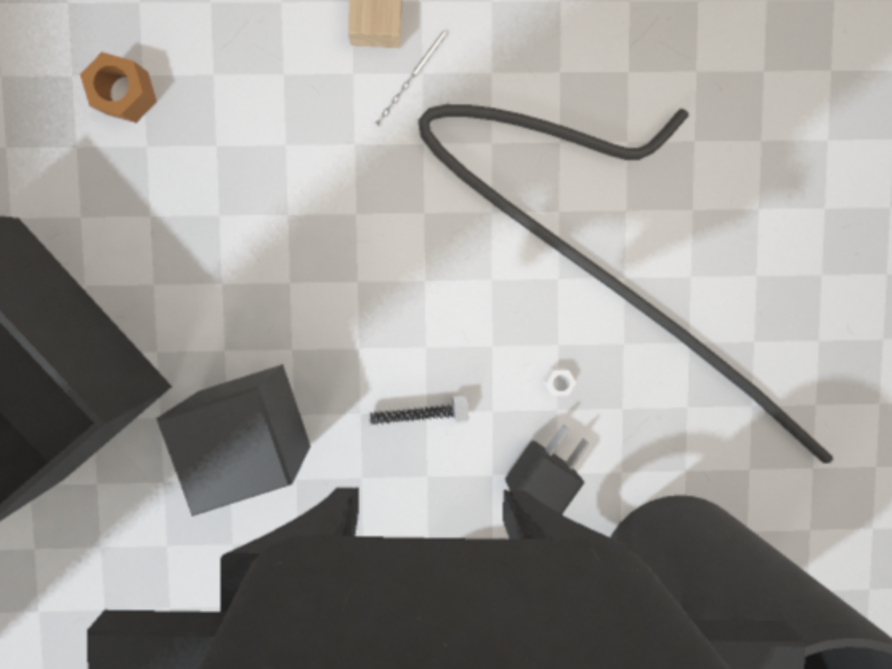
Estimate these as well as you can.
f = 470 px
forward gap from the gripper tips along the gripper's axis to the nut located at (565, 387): 10 cm.
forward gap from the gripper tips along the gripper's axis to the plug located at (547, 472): 8 cm.
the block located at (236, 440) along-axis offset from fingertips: 6 cm.
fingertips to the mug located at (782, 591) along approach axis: 3 cm.
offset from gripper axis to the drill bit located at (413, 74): Left by 0 cm; up by 16 cm.
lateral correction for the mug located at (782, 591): Right by 13 cm.
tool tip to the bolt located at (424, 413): 10 cm.
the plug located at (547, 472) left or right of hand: Right.
